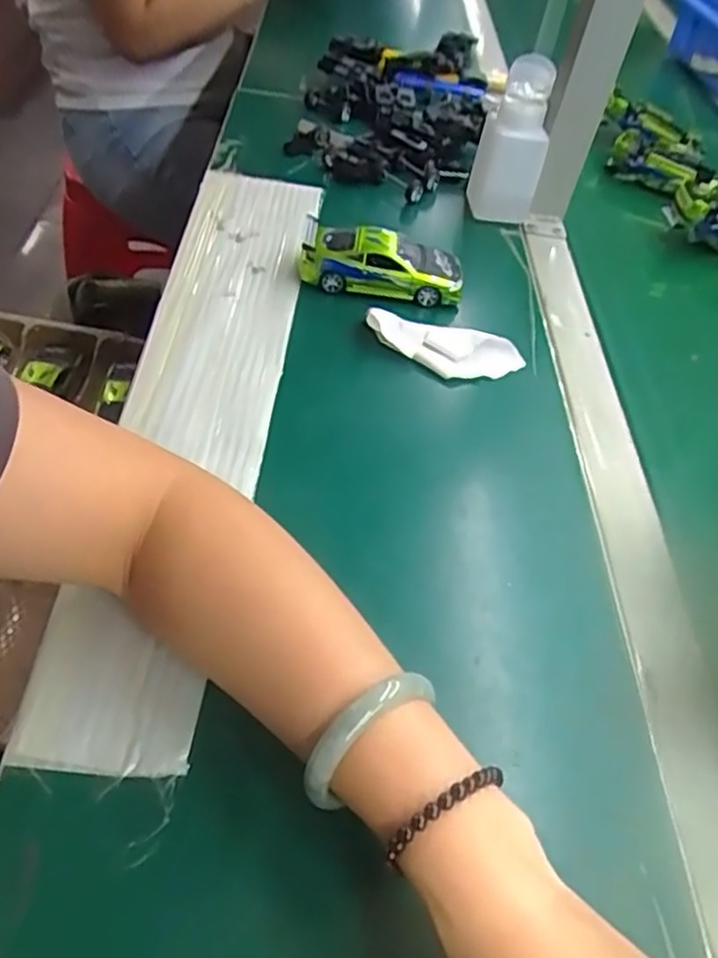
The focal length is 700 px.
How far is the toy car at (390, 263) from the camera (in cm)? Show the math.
Edge pixels: (299, 252), (462, 276)
Real size ~ 13.4 cm
Size in pixels = sqrt((462 - 299)**2 + (276 - 252)**2) = 165 px
Distance from the camera = focal length * real size / size in pixels = 700 * 13.4 / 165 = 56.8 cm
